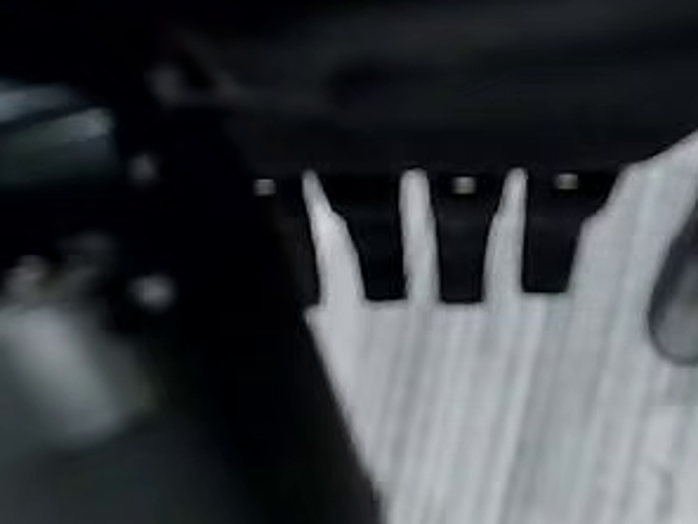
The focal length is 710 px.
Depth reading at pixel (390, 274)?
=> 15.7 cm
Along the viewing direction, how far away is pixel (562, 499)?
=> 58.2 cm
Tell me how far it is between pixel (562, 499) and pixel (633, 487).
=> 6.1 cm
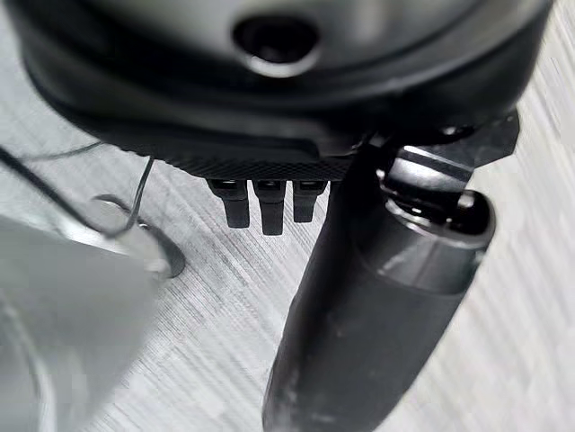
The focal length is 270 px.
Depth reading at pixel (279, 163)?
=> 8.0 cm
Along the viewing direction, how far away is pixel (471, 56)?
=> 5.3 cm
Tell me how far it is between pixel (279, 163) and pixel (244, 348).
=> 61.9 cm
